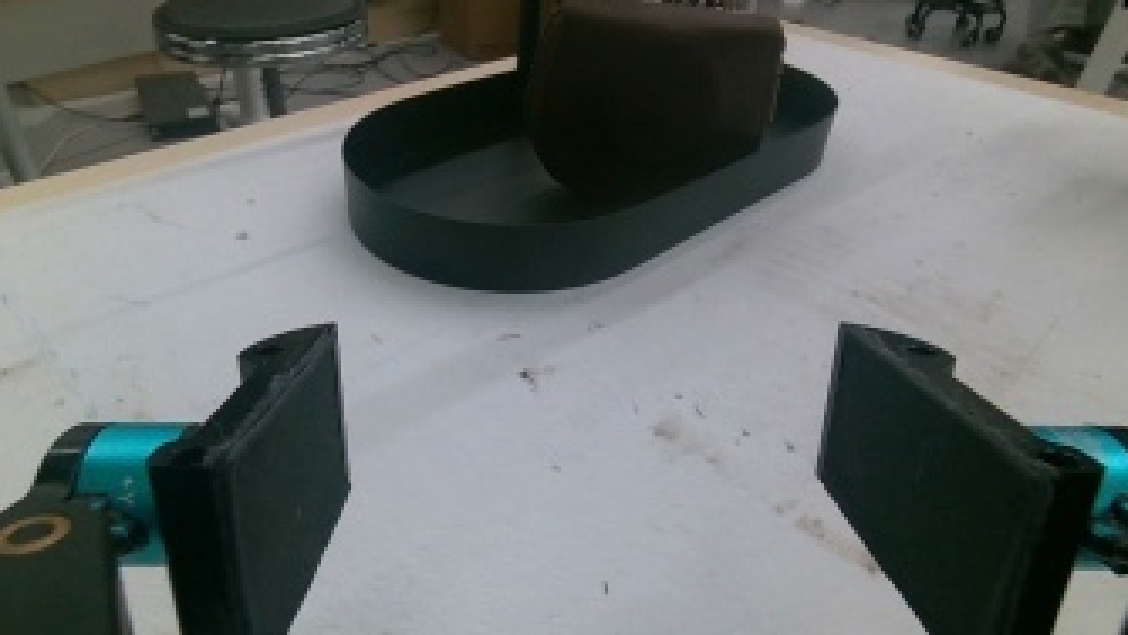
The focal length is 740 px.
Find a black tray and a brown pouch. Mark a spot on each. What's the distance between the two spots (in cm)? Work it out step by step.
Black tray: pixel (423, 180), depth ≈ 36.8 cm
Brown pouch: pixel (653, 89), depth ≈ 31.7 cm
Gap across the image ≈ 10.9 cm
Depth gap = 36.8 - 31.7 = 5.1 cm
Straight-line distance = √(gap across the image² + depth gap²) = √(10.9² + 5.1²) = 12.0 cm
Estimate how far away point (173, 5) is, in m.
1.099
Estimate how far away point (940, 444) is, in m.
0.083
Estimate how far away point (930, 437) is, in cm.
8.4
